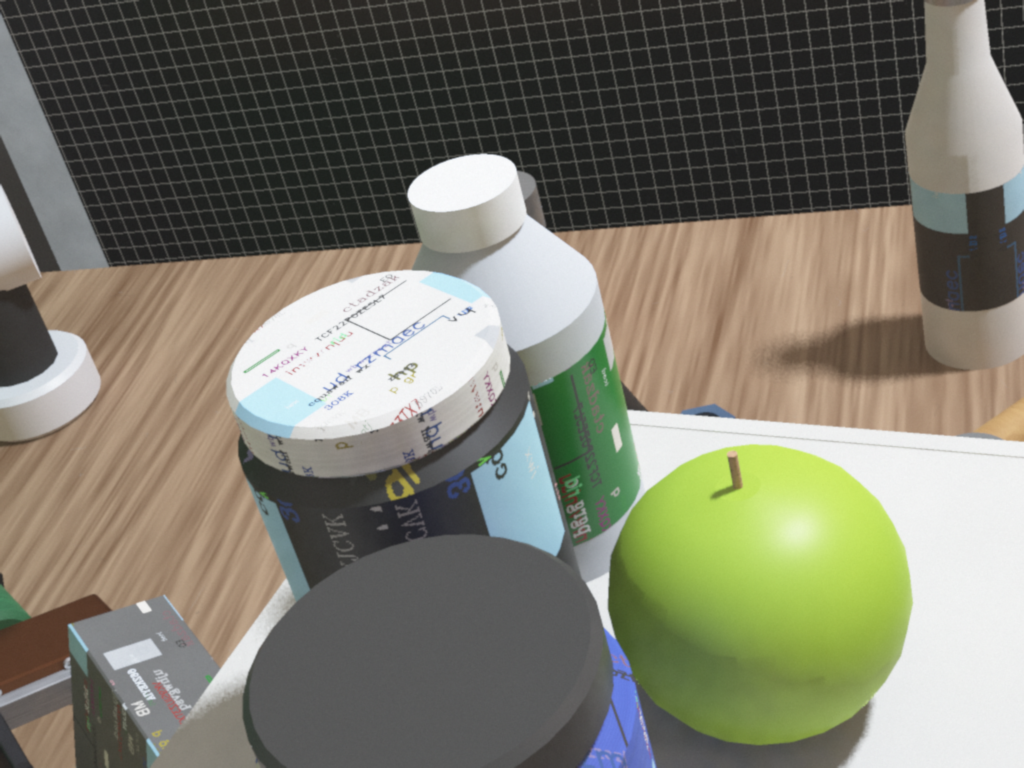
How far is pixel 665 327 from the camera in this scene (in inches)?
40.15

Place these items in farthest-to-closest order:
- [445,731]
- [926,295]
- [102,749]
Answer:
[926,295]
[102,749]
[445,731]

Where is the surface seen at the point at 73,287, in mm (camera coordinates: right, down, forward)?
(-336, -74, 1244)

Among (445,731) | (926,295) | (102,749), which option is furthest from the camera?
(926,295)

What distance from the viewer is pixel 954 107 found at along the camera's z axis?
832 mm

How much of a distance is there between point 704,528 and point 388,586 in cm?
9.1

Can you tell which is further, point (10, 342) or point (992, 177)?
point (10, 342)

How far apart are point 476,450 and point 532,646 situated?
0.077 metres

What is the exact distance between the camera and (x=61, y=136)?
148.2cm

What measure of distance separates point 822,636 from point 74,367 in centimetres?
79.3

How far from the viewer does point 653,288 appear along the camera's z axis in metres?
1.060

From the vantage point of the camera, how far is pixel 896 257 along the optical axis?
3.365 feet

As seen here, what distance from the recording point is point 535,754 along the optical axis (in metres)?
0.288

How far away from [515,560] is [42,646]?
435 millimetres

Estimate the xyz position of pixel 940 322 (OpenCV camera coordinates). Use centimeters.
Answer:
(24.0, -3.4, 91.0)

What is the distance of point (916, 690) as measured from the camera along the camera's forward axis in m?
0.422

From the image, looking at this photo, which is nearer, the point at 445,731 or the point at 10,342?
the point at 445,731

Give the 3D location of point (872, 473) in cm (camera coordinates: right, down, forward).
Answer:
(11.0, 2.7, 49.4)

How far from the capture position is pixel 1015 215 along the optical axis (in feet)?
2.839

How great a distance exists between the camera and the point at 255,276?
47.00 inches

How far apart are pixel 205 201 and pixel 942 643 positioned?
1.154 meters

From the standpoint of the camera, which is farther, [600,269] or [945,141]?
[600,269]

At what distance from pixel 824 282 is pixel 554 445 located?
0.602 meters
